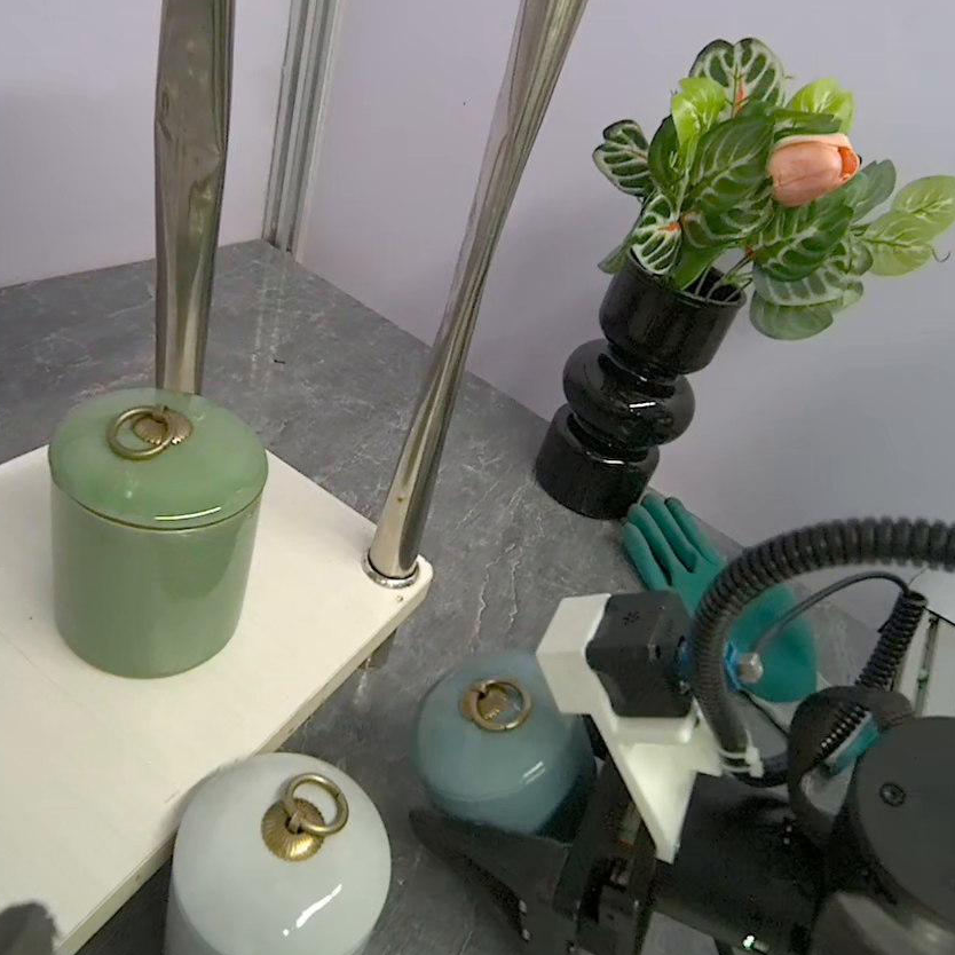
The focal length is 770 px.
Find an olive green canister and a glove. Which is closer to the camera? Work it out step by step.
Olive green canister: at (159, 468), depth ≈ 28.0 cm
Glove: at (671, 550), depth ≈ 57.8 cm
Compare the depths: 28.0 < 57.8
Closer to the camera: olive green canister
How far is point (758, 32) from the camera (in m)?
0.566
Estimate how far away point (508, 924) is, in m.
0.351
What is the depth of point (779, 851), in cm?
25.9
